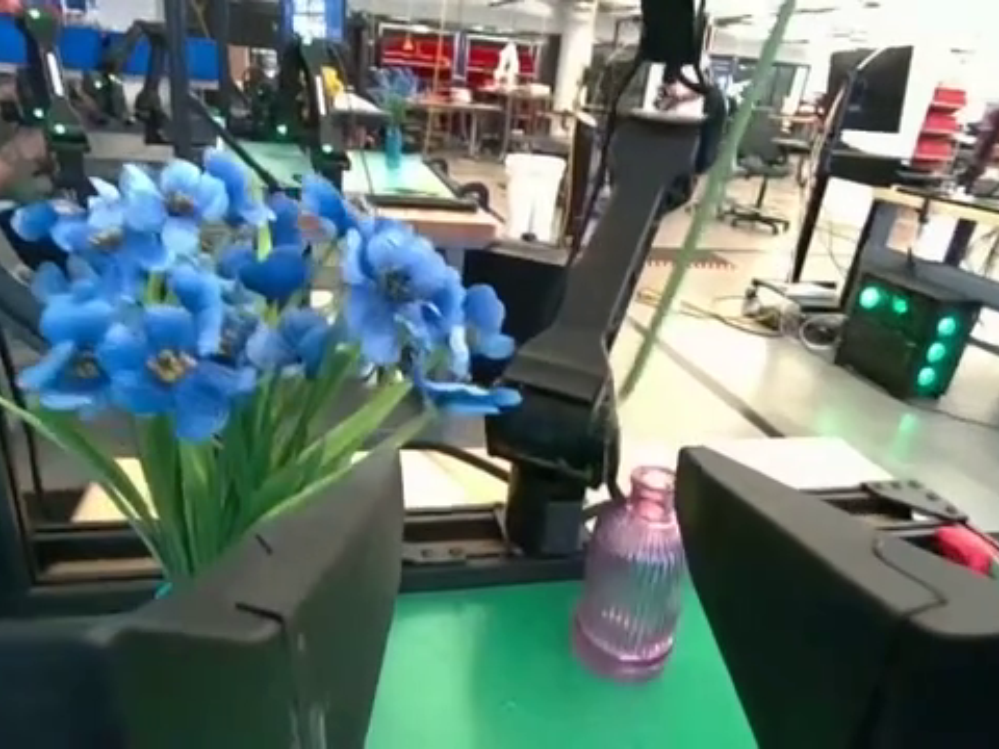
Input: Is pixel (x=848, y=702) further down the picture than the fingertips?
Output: yes
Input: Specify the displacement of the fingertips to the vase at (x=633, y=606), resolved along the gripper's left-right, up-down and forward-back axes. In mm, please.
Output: 87 to the right; 212 down; 226 forward
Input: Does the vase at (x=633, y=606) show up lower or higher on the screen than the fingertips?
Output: lower
